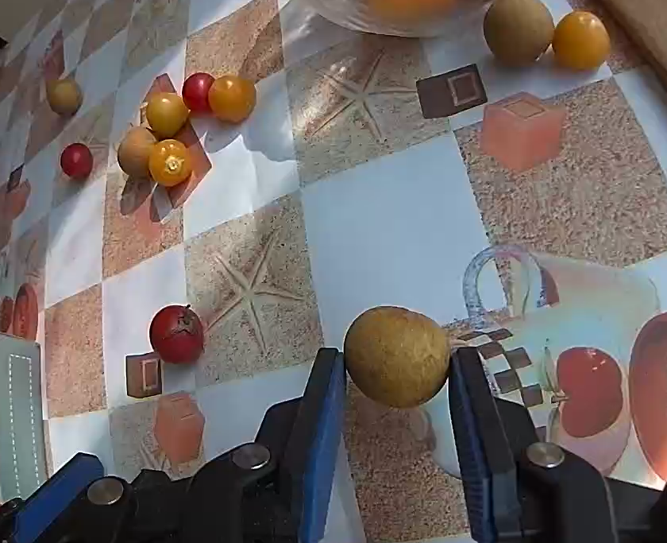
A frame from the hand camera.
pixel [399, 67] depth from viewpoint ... 0.184 m
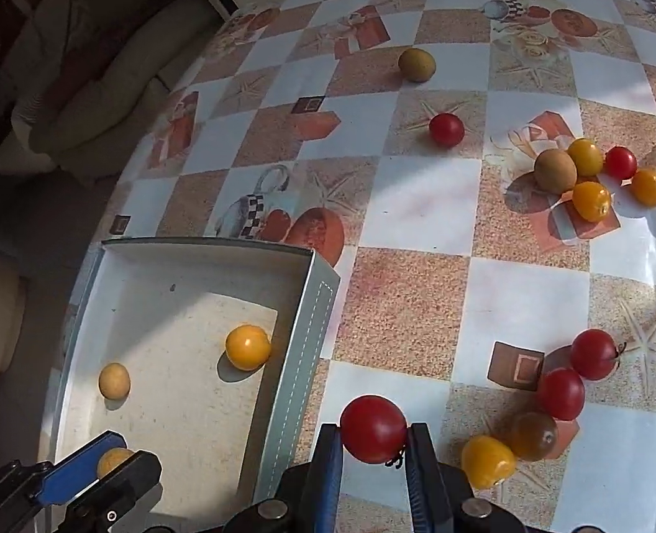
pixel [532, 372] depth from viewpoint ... 0.155 m
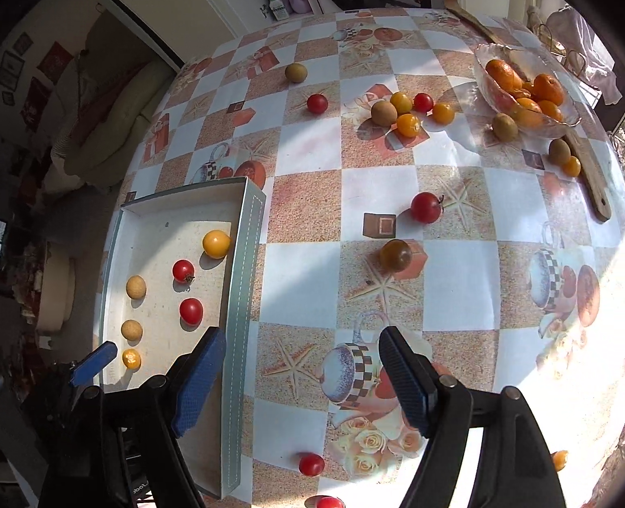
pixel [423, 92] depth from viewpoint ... 0.205 m
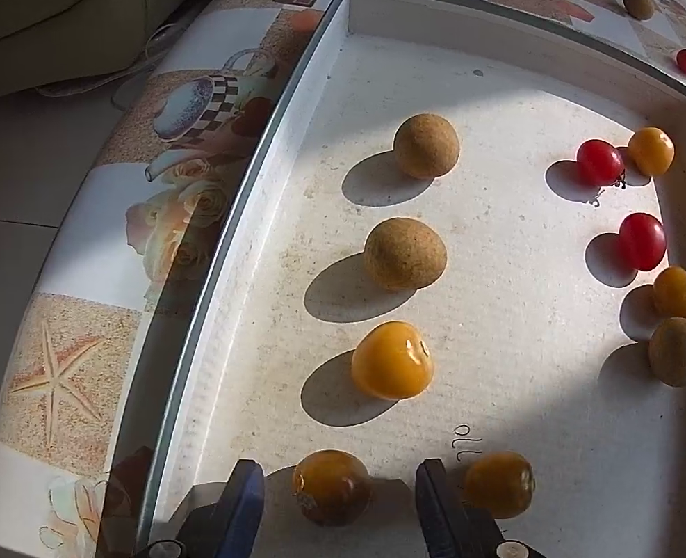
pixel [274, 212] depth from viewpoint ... 0.166 m
